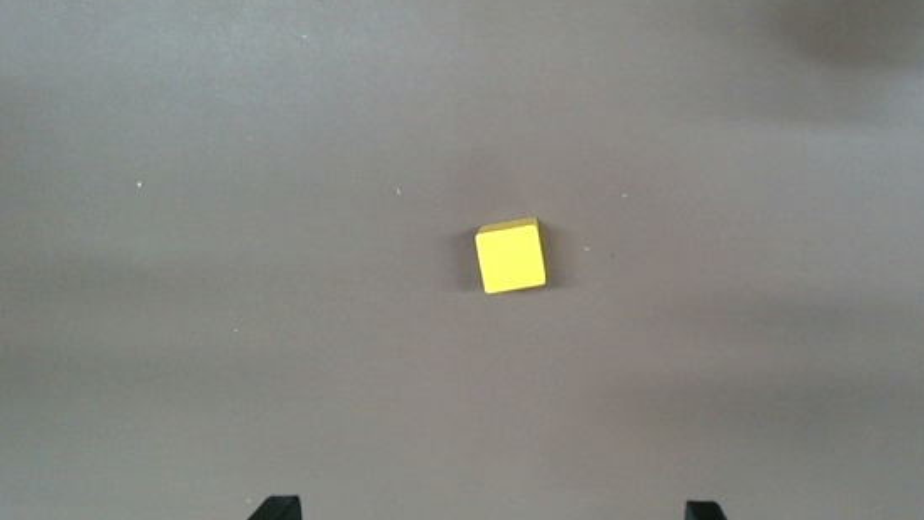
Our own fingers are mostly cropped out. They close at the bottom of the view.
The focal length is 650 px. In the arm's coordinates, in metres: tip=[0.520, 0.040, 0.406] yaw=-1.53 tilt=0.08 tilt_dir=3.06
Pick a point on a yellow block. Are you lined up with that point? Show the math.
Yellow block: at (510, 248)
Spot straight below the gripper: (528, 268)
Gap right in the image ≈ -0.013 m
Gap up in the image ≈ 0.017 m
Image right, in the arm's axes = (cos(yaw), sin(yaw)) = (cos(-1.53), sin(-1.53)) = (0.041, -0.999)
Image up, in the arm's axes = (-sin(yaw), cos(yaw)) = (0.999, 0.041)
Move = gap right * image right + gap up * image up = -0.013 * (0.041, -0.999) + 0.017 * (0.999, 0.041) = (0.016, 0.014) m
Target = tip + move = (0.520, 0.040) + (0.016, 0.014) = (0.536, 0.054) m
Length of the move = sqrt(0.016^2 + 0.014^2) = 0.021 m
Lined up (within 0.02 m)? 0.021 >= 0.02, so no
